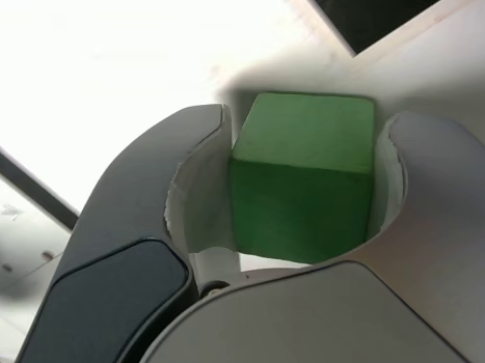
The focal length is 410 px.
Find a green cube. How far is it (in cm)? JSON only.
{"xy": [301, 172], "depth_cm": 10.9}
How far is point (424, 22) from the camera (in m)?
0.12
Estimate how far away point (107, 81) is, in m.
0.17
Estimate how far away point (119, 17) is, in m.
0.15
